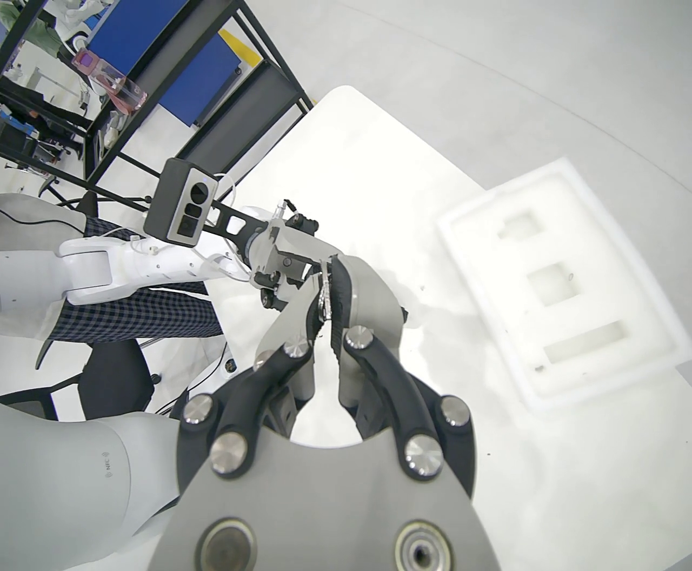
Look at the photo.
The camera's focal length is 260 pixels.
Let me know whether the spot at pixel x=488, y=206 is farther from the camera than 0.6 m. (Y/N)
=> N
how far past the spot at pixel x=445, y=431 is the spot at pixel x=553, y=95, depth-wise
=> 0.890 m
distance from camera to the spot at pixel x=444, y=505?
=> 0.052 m
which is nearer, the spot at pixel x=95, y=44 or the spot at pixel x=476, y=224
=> the spot at pixel x=476, y=224
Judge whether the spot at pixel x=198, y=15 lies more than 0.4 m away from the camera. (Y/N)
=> Y
